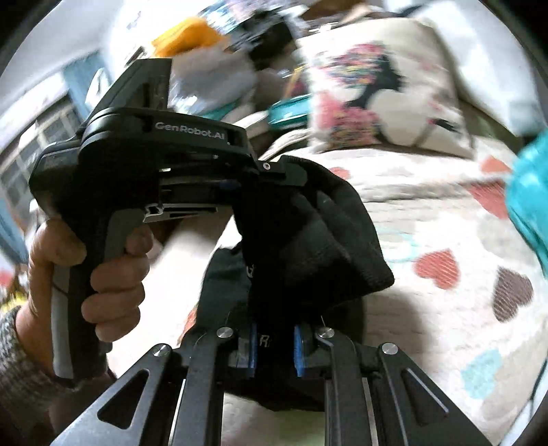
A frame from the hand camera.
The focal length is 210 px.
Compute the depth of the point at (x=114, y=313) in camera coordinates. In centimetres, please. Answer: 8.5
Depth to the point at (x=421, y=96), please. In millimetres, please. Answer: 254
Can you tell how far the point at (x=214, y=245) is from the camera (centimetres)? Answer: 97.8
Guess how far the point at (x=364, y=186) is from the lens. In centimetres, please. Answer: 30.7
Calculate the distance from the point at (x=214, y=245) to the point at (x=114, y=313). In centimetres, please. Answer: 91.2
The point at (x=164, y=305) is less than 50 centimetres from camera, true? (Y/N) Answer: N
